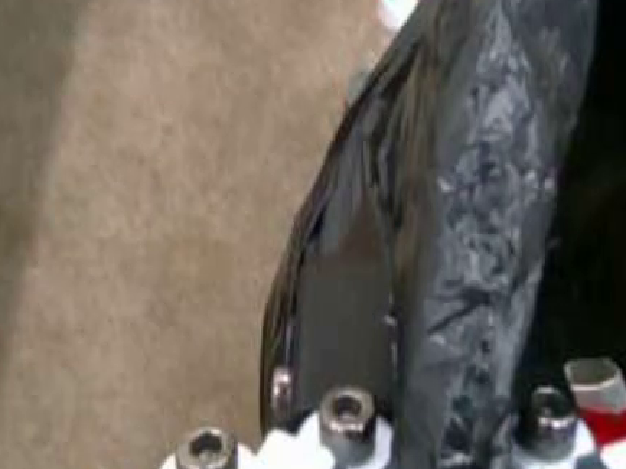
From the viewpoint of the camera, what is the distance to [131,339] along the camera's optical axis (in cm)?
60.1

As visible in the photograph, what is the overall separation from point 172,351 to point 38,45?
1.017 feet

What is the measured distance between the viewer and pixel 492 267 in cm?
9.2

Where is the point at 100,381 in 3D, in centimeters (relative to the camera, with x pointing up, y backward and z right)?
(-8.9, -57.8, -17.1)

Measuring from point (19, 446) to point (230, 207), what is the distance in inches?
9.74

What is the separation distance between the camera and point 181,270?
2.105 feet

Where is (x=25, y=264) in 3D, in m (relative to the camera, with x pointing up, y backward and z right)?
(-0.019, -0.617, -0.247)

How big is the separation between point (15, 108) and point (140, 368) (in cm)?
25.2

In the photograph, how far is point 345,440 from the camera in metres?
0.09

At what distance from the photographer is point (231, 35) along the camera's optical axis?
805mm

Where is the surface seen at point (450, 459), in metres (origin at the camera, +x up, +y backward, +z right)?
(-0.020, -0.085, 0.017)

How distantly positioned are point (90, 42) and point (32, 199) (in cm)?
17.0

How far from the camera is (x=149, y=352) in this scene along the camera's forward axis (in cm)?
59.8

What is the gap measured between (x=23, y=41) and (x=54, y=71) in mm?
45

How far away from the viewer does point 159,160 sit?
69.9 centimetres

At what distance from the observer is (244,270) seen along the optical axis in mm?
654

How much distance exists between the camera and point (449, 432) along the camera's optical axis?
0.09 m

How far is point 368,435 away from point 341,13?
79.6 centimetres
